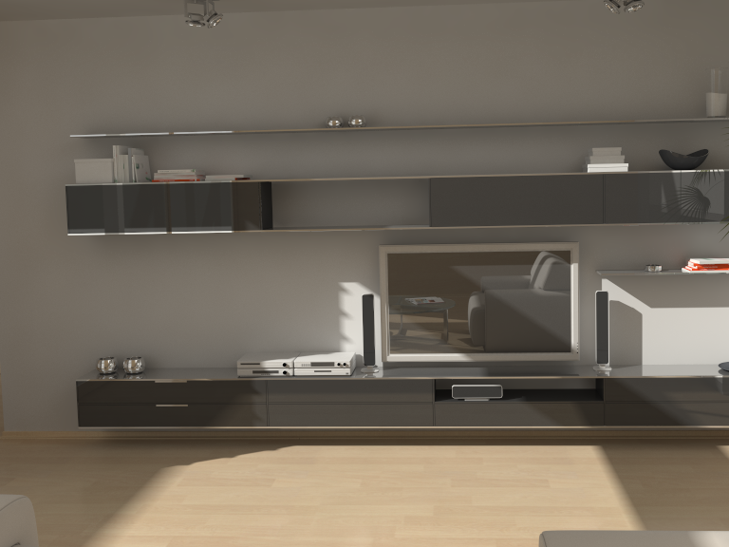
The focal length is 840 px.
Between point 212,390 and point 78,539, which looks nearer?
point 78,539

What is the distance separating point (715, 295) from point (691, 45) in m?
1.53

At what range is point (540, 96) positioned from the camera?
5080 mm

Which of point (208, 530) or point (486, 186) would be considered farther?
point (486, 186)

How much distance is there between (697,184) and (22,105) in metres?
4.19

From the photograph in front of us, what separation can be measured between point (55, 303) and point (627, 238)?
3.68m

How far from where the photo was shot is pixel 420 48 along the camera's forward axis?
5130 mm

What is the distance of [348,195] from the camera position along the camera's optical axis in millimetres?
5281

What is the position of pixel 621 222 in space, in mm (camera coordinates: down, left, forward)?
(-294, -1490, 4821)

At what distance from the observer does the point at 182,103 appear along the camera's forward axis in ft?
17.5

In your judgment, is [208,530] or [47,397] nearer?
[208,530]

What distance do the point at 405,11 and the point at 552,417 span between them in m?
2.61

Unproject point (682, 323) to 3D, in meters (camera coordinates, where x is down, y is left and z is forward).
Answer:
(0.31, -1.96, 5.14)

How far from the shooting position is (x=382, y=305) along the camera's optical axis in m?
5.24

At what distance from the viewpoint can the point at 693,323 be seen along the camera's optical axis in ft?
16.8

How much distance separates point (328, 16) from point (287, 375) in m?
2.22

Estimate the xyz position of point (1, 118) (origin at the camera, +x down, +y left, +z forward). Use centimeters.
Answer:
(-100, 232, 547)

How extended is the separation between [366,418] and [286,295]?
0.94 metres

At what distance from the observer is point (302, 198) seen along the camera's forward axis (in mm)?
5317

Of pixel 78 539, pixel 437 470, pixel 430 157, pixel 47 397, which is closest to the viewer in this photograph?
pixel 78 539

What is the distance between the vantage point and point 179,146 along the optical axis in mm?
5363

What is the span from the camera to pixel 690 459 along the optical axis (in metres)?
4.82

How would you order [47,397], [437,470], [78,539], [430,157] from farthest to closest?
[47,397] → [430,157] → [437,470] → [78,539]
